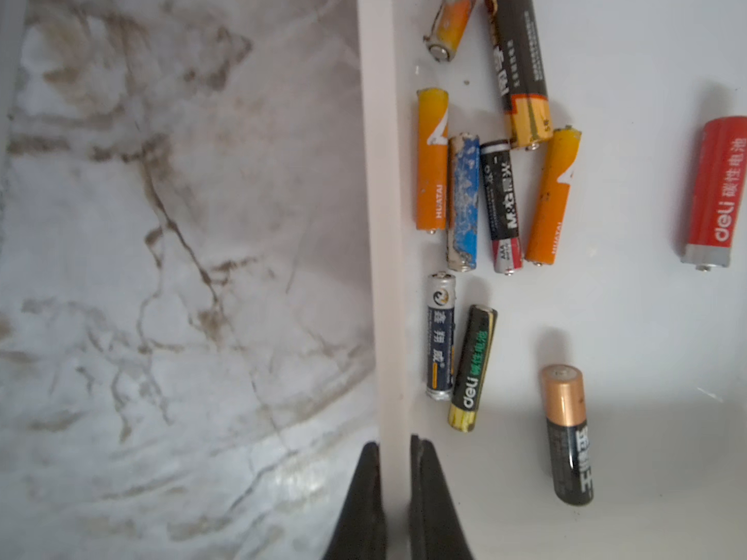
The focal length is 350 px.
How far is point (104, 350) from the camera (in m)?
0.136
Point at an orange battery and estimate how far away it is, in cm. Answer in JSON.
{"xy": [564, 144], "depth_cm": 12.3}
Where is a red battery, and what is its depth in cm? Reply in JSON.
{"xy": [729, 133], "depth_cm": 12.3}
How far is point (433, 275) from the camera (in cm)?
13.3
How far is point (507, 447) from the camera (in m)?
0.147
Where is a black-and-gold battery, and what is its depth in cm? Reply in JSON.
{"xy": [468, 387], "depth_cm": 13.7}
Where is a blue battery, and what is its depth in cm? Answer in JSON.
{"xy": [464, 144], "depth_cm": 12.2}
